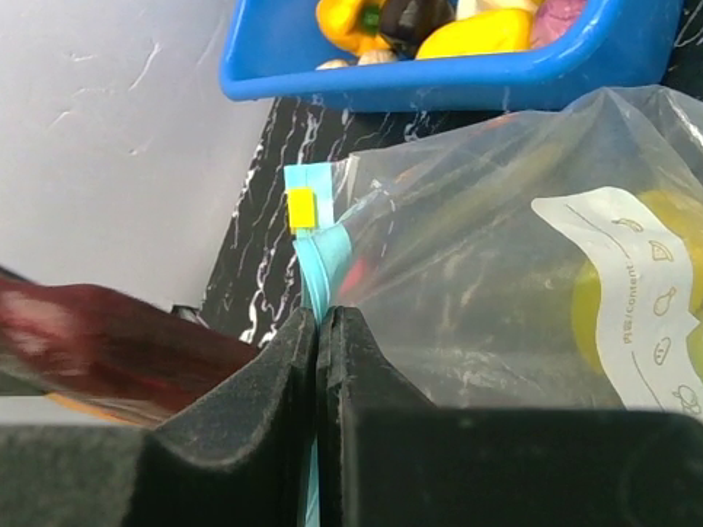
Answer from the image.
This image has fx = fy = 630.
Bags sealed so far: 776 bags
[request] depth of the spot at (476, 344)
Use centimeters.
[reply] Estimated at 17.9cm.
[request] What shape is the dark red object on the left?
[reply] It is long and rounded.
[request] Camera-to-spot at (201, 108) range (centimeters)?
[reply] The spot at (201, 108) sits about 73.4cm away.
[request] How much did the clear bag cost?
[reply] Can't tell from the photo
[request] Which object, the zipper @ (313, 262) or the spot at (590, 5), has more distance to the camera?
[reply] The spot at (590, 5) is the farther one.
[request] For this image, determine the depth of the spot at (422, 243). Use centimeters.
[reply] Roughly 17.7cm.
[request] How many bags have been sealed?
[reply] 776 bags
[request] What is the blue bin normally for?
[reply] Holding or storing things
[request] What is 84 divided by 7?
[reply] 84 divided by 7 is 12.
